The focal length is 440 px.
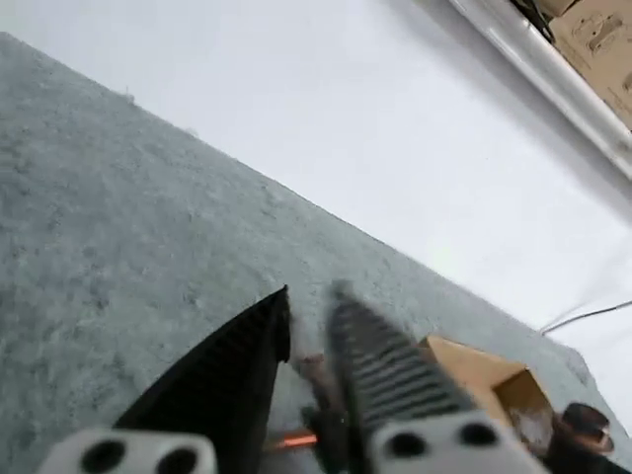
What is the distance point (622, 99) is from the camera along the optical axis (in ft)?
1.430

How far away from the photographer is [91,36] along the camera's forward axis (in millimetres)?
369

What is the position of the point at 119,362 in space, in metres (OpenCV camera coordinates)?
(-0.096, 0.061, 0.219)

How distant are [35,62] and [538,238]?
1.880ft

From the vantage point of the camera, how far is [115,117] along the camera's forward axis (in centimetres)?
36.4

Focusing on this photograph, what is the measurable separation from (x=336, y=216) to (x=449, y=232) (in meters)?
0.149

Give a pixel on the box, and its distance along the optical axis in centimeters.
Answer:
[475, 370], 41.0 centimeters

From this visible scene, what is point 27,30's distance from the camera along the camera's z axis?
0.359 m

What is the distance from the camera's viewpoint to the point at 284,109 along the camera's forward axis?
42.9 cm

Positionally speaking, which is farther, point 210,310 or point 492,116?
point 492,116

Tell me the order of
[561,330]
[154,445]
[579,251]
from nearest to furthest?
[154,445], [579,251], [561,330]

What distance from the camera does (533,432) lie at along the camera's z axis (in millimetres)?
408

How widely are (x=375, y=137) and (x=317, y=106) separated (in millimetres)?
71

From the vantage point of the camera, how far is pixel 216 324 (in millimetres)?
277

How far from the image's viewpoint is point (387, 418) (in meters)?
0.082

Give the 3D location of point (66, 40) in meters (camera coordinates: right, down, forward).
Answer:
(-0.207, -0.163, 0.369)

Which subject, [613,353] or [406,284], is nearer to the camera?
[406,284]

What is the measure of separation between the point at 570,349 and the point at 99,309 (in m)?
0.745
